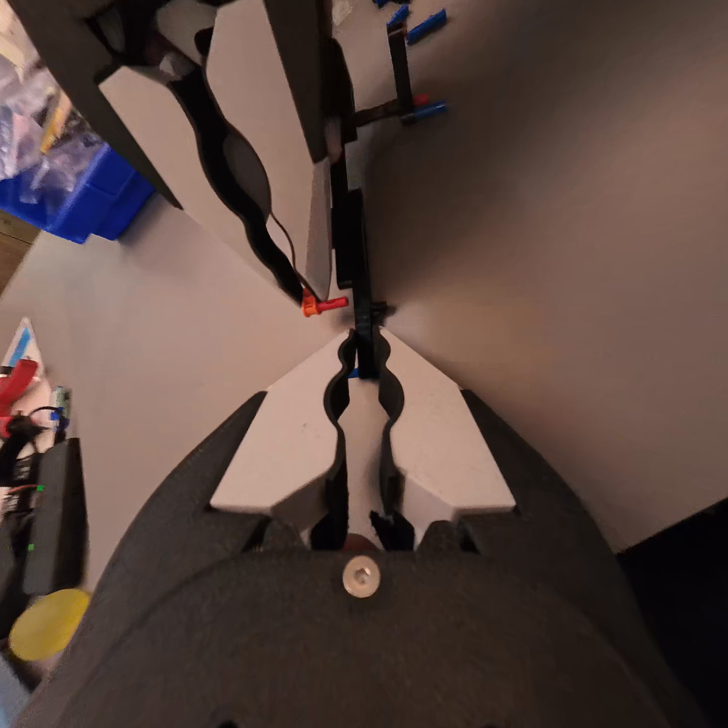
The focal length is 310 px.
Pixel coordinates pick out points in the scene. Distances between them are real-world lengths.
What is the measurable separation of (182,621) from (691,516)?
136 millimetres

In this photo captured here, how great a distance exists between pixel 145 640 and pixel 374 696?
32 millimetres

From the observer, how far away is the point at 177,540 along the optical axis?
0.189 feet

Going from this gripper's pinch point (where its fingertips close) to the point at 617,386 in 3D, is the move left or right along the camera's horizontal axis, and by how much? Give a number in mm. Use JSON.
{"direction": "right", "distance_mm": 88}

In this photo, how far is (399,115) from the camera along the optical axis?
0.564ft

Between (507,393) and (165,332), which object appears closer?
(507,393)

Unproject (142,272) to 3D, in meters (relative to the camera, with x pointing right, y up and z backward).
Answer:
(-0.214, 0.088, -0.295)

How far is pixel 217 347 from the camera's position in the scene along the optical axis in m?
0.218

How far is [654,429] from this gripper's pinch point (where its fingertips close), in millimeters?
114

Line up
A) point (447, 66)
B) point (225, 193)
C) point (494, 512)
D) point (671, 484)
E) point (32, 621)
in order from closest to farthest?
point (494, 512) < point (671, 484) < point (225, 193) < point (447, 66) < point (32, 621)

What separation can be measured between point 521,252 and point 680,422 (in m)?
0.081

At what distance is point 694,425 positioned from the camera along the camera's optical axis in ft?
0.312

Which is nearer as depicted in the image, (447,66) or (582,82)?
(582,82)

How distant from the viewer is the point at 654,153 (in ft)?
0.375

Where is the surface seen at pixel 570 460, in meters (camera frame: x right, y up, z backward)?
(0.073, -0.034, -0.108)

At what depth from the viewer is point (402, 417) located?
0.085 metres

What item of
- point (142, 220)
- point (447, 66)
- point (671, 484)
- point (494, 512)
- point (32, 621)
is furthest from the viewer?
point (142, 220)

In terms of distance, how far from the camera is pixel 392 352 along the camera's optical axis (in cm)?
11.3

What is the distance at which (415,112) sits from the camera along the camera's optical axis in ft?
0.545

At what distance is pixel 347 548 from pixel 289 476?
0.092 m

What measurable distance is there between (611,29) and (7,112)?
455 millimetres

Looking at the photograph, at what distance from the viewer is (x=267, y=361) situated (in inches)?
7.52

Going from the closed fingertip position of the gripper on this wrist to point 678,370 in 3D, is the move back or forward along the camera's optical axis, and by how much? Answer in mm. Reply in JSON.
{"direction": "back", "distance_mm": 52}

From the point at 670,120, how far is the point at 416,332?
0.121m

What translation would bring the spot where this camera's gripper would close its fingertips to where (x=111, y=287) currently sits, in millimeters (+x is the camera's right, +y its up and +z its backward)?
(-267, 65, -172)

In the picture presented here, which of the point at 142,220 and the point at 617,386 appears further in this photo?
the point at 142,220

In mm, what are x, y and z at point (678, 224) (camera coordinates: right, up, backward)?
(110, 49, -107)
